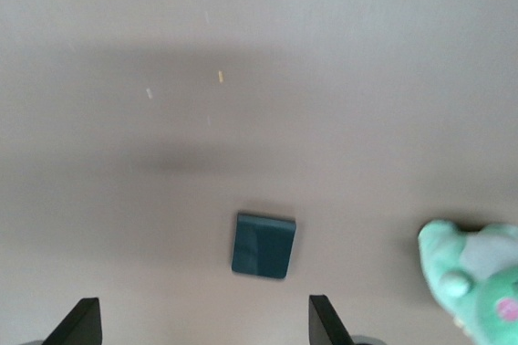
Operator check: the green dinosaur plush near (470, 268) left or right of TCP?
Right, as far as I can tell.
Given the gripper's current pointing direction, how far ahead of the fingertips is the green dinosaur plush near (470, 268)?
15.5 centimetres more.
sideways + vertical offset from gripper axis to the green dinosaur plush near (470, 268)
It's 23.7 centimetres right and 4.7 centimetres down.
